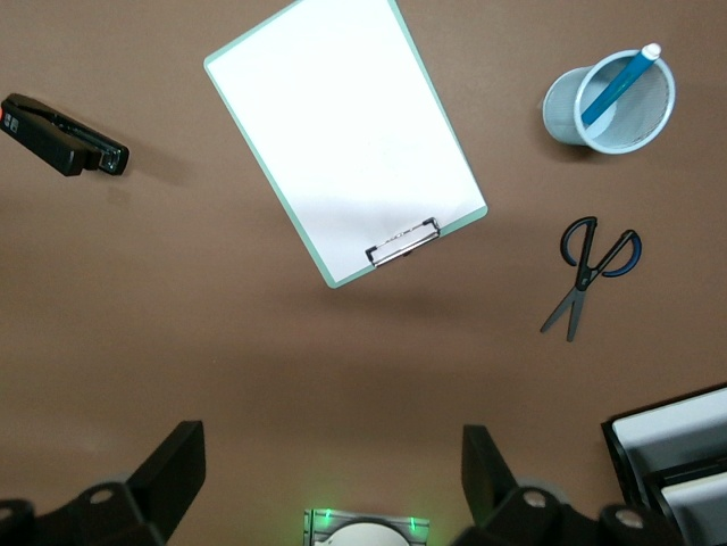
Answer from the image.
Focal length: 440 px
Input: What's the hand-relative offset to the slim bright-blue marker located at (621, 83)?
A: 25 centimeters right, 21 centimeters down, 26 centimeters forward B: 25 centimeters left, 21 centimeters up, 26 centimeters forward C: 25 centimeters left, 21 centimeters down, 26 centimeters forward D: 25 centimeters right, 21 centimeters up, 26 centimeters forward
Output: D
